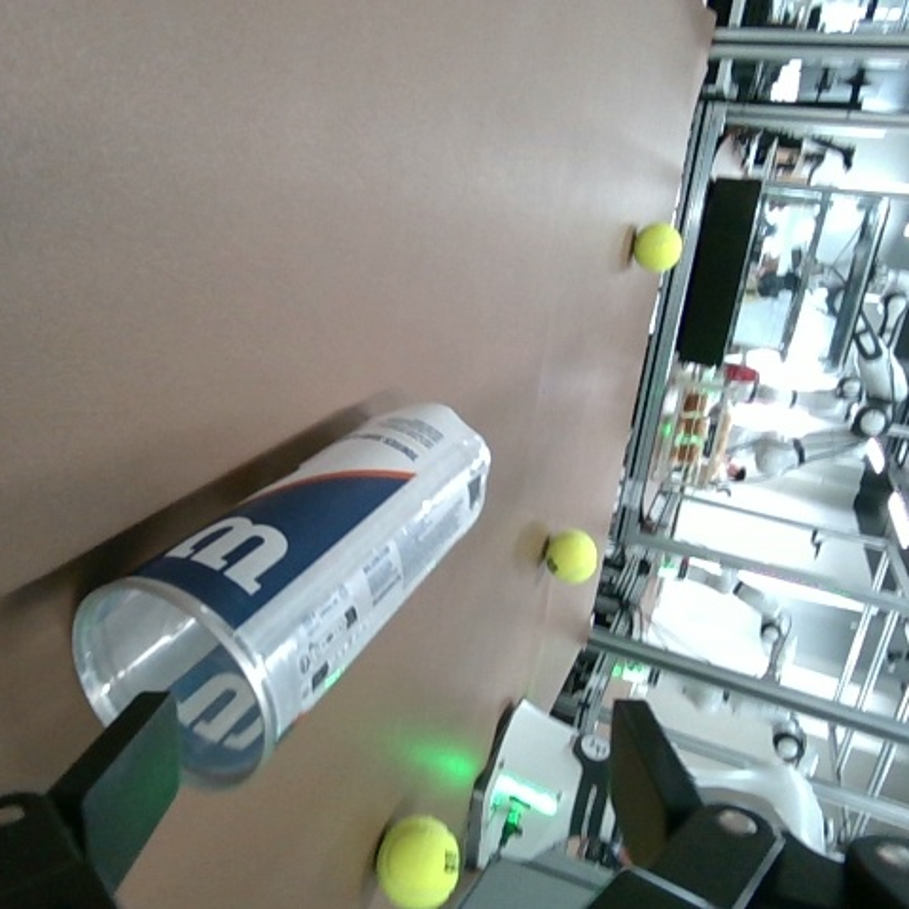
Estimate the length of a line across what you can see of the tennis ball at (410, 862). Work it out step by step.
Physical size ≈ 6.6 cm
Edge pixels: (375, 862), (459, 862)
Size in the image = 459 - 375 = 84 px
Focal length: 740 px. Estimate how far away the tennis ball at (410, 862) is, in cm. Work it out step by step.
Depth = focal length · physical size / size in the image = 740 · 6.6 / 84 = 58.1 cm
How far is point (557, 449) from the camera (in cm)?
88.3
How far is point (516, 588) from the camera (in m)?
0.840
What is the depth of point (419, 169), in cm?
38.9
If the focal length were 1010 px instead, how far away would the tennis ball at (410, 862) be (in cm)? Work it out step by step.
Depth = focal length · physical size / size in the image = 1010 · 6.6 / 84 = 79.4 cm
